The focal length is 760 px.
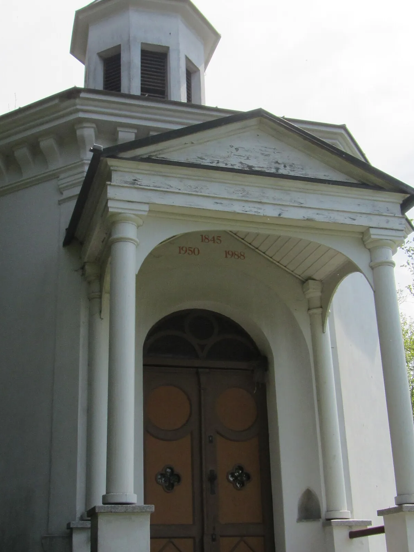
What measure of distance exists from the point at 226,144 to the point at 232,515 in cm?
408

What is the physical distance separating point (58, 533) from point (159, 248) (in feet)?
11.0

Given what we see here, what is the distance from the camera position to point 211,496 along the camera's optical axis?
333 inches

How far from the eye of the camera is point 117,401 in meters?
6.20

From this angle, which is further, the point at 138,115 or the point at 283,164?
the point at 138,115

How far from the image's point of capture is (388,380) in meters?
7.13

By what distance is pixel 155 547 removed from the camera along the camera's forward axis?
8.05 meters

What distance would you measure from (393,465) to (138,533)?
121 inches

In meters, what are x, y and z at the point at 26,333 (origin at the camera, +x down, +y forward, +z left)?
(0.63, 8.33, 1.97)

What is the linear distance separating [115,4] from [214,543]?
27.6ft

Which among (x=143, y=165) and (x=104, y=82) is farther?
(x=104, y=82)

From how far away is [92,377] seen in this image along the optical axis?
776cm

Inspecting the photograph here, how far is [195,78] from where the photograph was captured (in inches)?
496

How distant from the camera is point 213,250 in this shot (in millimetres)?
9163

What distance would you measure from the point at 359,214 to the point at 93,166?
2.61 metres

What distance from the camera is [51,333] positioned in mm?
8173

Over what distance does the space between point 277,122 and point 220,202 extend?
107 centimetres

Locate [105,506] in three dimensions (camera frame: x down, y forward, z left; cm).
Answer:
(177, 582, 78)

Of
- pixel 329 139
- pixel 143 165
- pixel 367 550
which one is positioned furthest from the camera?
pixel 329 139

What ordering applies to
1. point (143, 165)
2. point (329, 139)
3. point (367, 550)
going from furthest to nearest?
point (329, 139)
point (367, 550)
point (143, 165)

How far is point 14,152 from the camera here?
9137 mm

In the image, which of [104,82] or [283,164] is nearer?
[283,164]

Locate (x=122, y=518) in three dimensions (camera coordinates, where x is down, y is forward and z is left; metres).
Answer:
(1.86, 5.81, 0.65)
